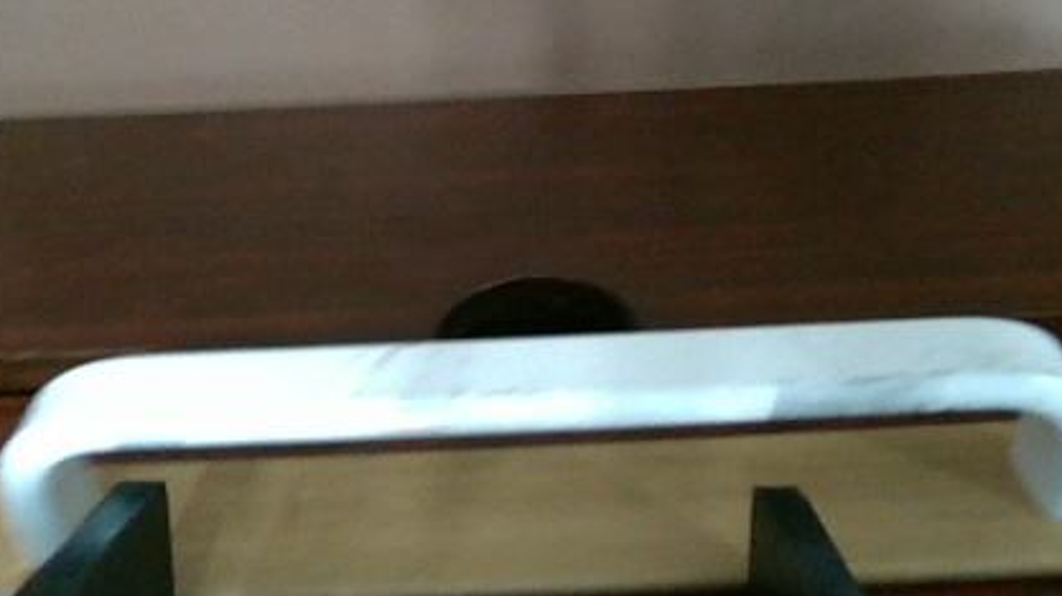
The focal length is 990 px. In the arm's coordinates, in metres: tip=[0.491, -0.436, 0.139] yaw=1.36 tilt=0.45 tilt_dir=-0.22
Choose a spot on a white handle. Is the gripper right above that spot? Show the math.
White handle: at (966, 365)
Going straight down, the gripper lands at: (458, 539)
Gap right in the image ≈ 0.074 m
Gap up in the image ≈ 0.042 m
Image right, in the arm's axes = (cos(yaw), sin(yaw)) = (cos(1.36), sin(1.36)) = (0.209, 0.978)
Image up, in the arm's axes = (-sin(yaw), cos(yaw)) = (-0.978, 0.209)
Move = gap right * image right + gap up * image up = 0.074 * (0.209, 0.978) + 0.042 * (-0.978, 0.209) = (-0.026, 0.081) m
Goal = tip + move = (0.491, -0.436) + (-0.026, 0.081) = (0.465, -0.355) m
Distance to move = sqrt((-0.026)^2 + 0.081^2) = 0.085 m
Lined up (within 0.02 m)? 0.085 >= 0.02, so no
